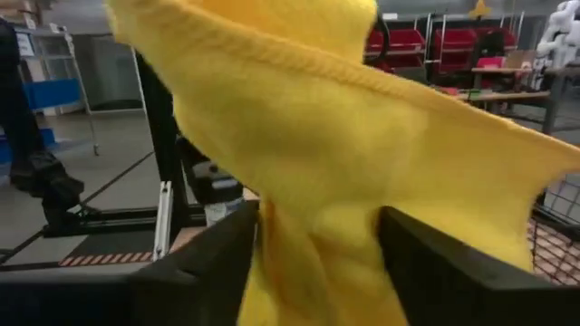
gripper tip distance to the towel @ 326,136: 0.03m
